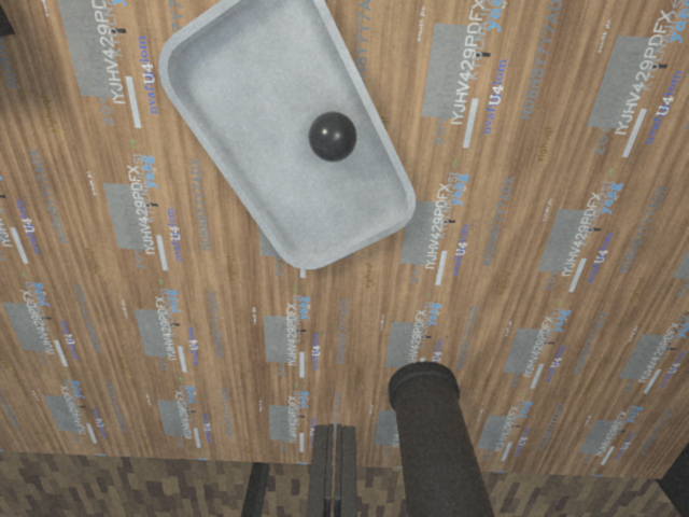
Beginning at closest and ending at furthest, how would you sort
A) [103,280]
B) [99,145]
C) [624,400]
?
[99,145], [103,280], [624,400]

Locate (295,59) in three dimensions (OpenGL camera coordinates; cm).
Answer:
(-4.1, 16.7, -32.1)

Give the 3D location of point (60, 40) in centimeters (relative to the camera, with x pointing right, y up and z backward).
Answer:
(-23.6, 18.1, -31.8)

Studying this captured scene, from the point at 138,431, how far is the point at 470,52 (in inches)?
24.61

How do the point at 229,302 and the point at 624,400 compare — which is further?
the point at 624,400

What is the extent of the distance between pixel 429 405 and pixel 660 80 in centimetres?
37.7

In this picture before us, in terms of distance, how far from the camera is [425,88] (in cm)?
33.4

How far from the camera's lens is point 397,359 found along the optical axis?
48.2cm

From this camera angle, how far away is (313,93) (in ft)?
1.09

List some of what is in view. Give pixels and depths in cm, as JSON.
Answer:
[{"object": "tray", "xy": [266, 114], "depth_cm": 34.2}, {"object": "ball", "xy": [332, 136], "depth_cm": 31.0}]

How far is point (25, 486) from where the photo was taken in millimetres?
1810

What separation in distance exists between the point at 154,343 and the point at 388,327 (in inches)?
11.31

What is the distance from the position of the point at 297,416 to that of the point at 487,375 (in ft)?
0.86

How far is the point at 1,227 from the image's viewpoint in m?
0.40

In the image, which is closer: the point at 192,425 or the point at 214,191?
the point at 214,191

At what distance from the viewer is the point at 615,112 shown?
0.34m

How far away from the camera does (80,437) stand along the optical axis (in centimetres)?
55.7

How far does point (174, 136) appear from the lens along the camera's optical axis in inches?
13.96
